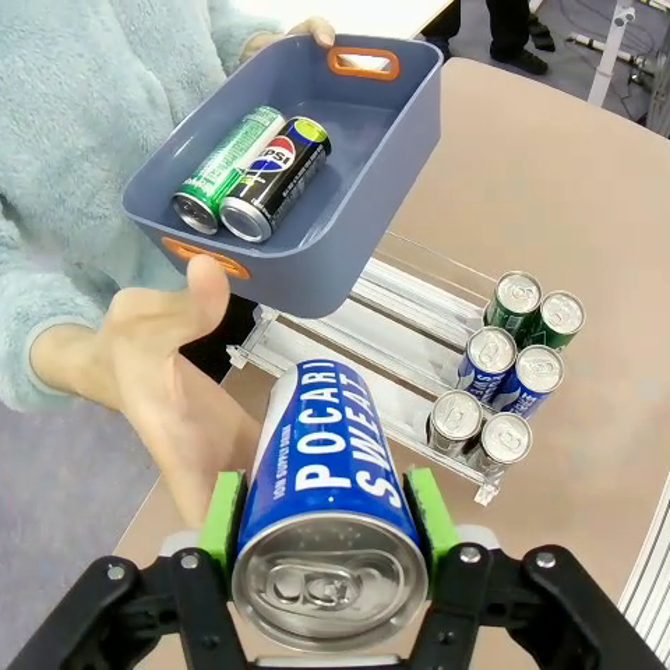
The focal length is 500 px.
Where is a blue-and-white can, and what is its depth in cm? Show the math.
Position in the image: (489, 356)
Endpoints: (466, 350), (506, 373)
Span in pixels = √((506 - 466)² + (373 - 350)²) = 46 px
True span ≈ 4.7 cm
Depth = focal length · true span / span in pixels = 500 · 4.7 / 46 = 51.1 cm
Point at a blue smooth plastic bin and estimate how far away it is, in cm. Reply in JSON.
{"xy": [334, 94], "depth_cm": 52.6}
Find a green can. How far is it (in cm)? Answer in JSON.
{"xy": [201, 194], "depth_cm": 42.4}
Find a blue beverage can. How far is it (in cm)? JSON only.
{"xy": [539, 370], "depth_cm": 47.8}
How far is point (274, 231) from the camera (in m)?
0.44
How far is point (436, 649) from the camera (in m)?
0.07
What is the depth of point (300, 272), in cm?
35.8
